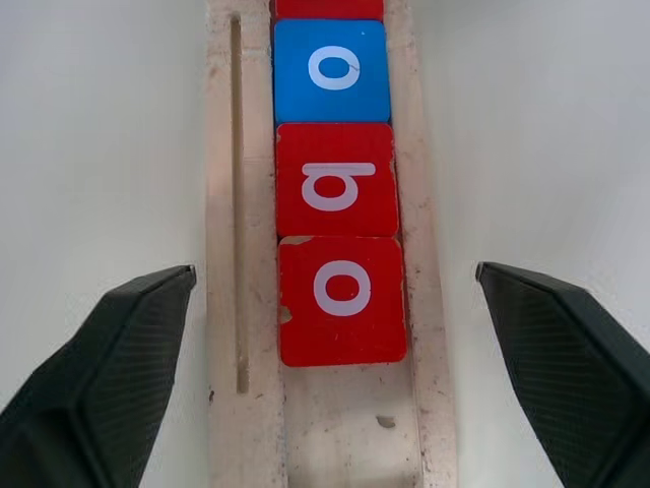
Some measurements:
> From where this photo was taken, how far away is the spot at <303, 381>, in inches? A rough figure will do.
The camera is 4 in from the spot at <303, 381>.
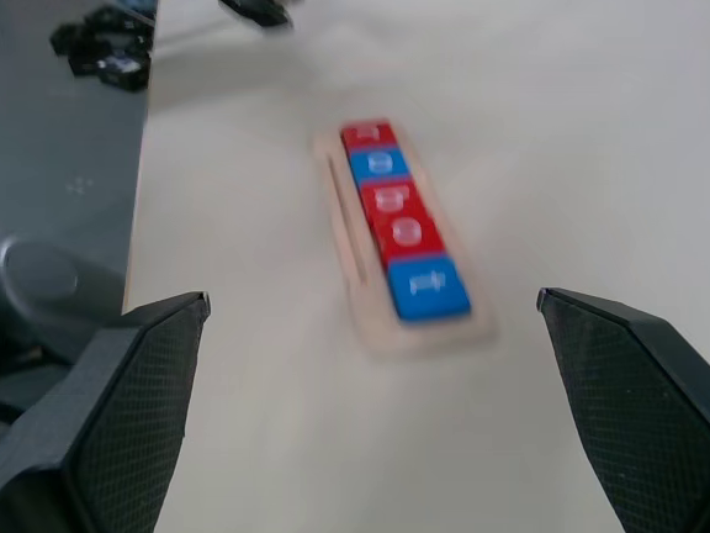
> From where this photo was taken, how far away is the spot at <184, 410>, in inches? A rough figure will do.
The camera is 3 in from the spot at <184, 410>.
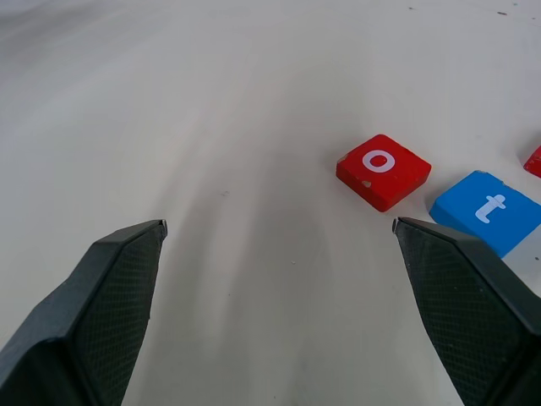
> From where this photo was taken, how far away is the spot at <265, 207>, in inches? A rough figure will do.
The camera is 6 in from the spot at <265, 207>.
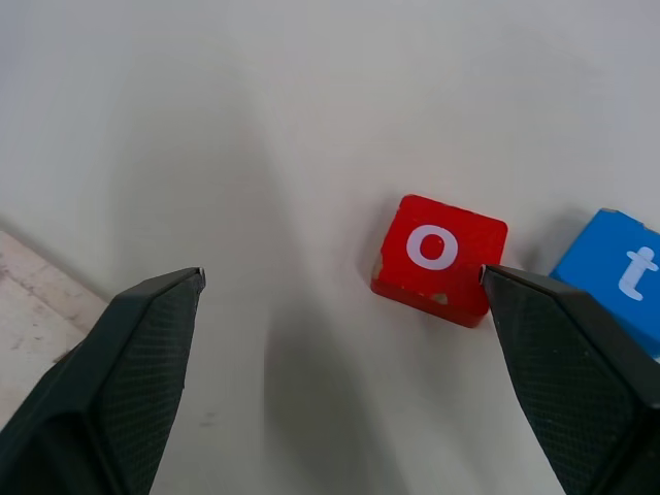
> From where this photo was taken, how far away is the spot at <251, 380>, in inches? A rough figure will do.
The camera is 4 in from the spot at <251, 380>.
